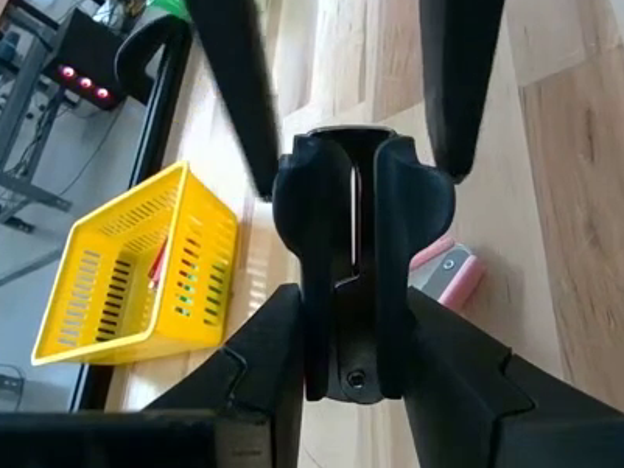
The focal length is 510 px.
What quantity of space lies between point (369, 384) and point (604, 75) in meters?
0.182

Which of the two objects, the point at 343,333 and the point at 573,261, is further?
the point at 573,261

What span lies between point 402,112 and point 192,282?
0.506 ft

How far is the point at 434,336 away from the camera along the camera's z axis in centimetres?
8.2

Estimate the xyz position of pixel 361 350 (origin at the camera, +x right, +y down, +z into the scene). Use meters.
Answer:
(0.010, 0.023, 0.099)

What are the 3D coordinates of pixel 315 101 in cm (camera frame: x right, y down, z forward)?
(0.2, -9.0, 34.4)

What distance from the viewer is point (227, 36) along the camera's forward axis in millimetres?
90

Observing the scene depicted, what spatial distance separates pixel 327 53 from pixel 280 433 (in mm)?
327

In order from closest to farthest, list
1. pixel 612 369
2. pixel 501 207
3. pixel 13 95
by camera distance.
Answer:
1. pixel 612 369
2. pixel 501 207
3. pixel 13 95

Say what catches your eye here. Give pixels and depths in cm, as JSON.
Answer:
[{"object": "dark remover", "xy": [350, 261], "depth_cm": 9.5}]

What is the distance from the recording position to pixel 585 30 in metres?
0.223

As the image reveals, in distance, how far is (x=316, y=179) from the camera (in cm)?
8.7

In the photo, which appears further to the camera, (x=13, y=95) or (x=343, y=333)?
(x=13, y=95)

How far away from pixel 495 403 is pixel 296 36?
37.9 cm

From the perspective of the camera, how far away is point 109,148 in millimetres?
3270

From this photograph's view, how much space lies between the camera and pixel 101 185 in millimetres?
3073

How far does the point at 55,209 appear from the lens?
341.4 centimetres

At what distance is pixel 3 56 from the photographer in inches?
132.68
